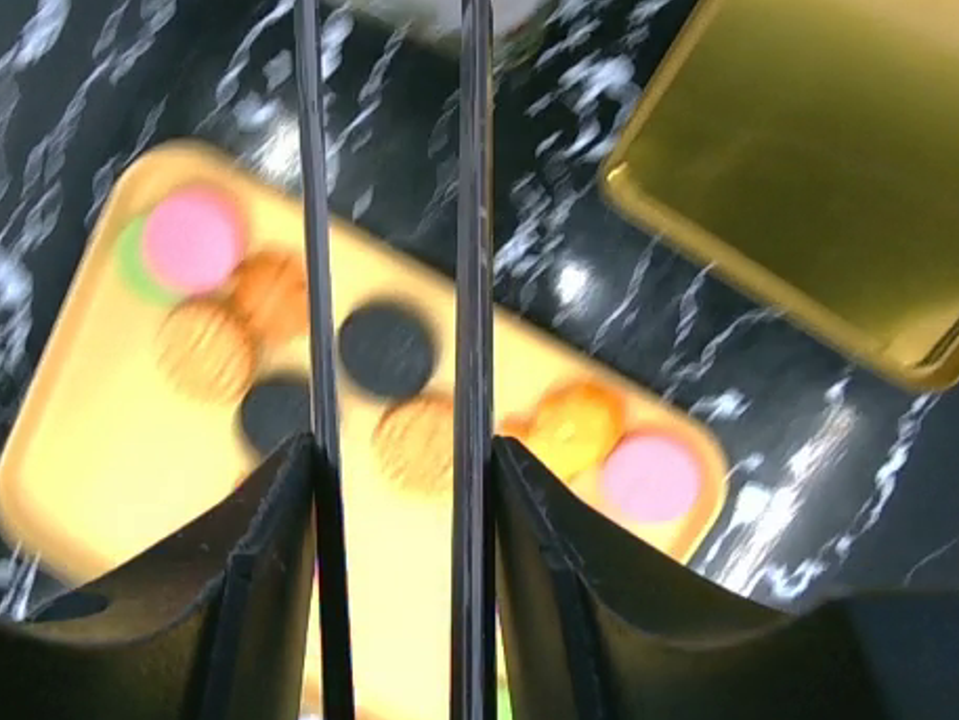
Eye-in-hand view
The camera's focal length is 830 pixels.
To center the gripper on the tan cookie at pixel column 208, row 351, go left or right?
left
To center the gripper on the tray at pixel column 848, row 137, go left or right?
right
if the hand moves 30cm straight ahead, does it still fall short of the tan cookie at pixel column 208, row 351
(yes/no)
No.
Estimate how much forward motion is left before the fingertips draw level with the tray at pixel column 848, row 137. [centimetres]
20.1
